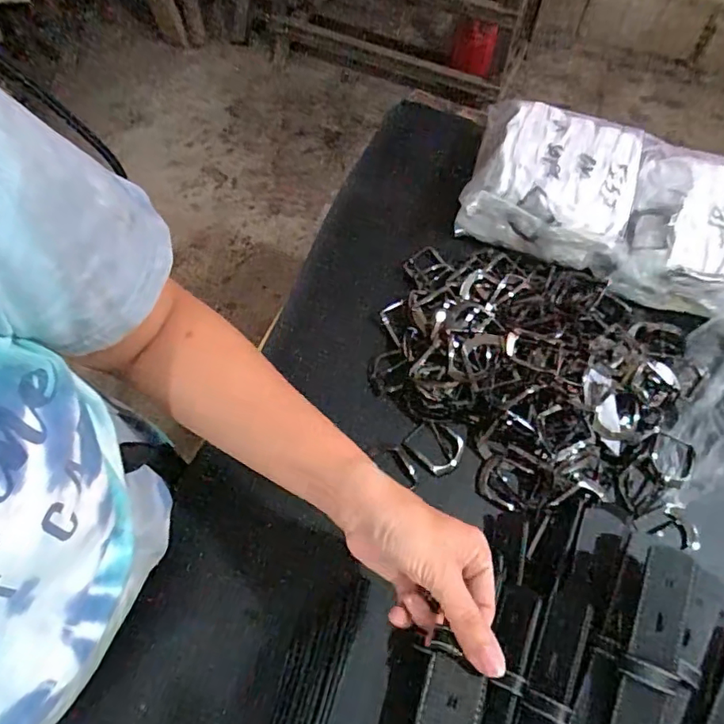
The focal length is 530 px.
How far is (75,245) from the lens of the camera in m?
0.26

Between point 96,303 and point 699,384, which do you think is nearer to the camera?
point 96,303

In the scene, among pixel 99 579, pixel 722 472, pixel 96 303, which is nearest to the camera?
pixel 96 303

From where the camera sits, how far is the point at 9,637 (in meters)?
0.27

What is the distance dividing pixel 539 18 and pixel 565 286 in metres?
1.80

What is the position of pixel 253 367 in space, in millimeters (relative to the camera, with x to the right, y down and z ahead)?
(-76, 4, 376)

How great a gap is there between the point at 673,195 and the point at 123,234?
532 millimetres

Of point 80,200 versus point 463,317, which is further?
point 463,317

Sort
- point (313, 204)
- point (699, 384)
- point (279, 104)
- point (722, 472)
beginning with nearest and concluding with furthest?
point (722, 472) → point (699, 384) → point (313, 204) → point (279, 104)

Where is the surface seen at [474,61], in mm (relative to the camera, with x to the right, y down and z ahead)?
(408, -1085, 1925)

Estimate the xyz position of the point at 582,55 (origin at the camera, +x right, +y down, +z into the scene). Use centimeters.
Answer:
(82.1, -114.0, 198.5)

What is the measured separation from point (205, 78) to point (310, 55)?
1.226ft

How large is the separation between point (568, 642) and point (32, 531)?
35.9 centimetres

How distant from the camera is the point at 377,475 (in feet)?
1.14

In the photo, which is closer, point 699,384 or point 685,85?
point 699,384

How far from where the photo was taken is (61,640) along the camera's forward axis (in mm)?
297

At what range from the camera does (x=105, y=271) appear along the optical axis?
281 millimetres

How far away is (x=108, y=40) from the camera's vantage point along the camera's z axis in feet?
5.63

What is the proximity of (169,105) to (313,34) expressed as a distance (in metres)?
0.55

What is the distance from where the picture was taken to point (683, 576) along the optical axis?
381 mm

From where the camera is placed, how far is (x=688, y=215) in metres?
0.55

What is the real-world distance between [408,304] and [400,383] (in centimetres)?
9.2

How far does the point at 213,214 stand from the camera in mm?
1602
